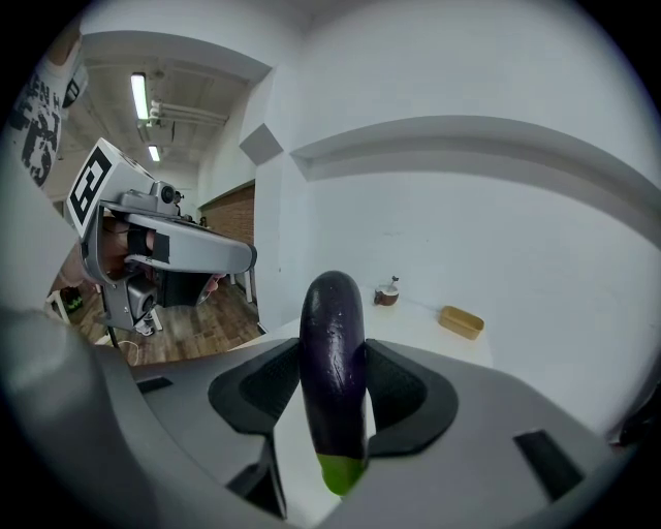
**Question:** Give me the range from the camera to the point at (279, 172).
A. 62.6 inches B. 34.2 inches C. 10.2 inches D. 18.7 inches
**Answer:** B. 34.2 inches

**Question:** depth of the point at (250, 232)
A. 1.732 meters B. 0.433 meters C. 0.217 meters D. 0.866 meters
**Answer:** A. 1.732 meters

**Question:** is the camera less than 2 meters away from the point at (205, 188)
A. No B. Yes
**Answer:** A. No

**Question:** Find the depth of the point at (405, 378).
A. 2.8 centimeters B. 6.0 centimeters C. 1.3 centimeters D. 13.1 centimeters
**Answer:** B. 6.0 centimeters

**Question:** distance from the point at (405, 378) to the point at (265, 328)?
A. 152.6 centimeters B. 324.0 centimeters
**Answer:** A. 152.6 centimeters

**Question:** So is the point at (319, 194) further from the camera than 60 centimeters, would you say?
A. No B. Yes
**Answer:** B. Yes

